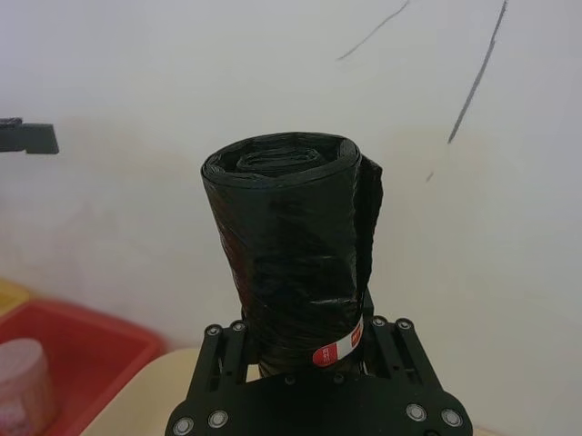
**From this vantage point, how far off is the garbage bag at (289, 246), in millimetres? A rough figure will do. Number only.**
98

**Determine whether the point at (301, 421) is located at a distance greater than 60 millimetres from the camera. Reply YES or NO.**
YES

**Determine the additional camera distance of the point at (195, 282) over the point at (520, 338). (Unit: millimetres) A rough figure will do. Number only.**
90

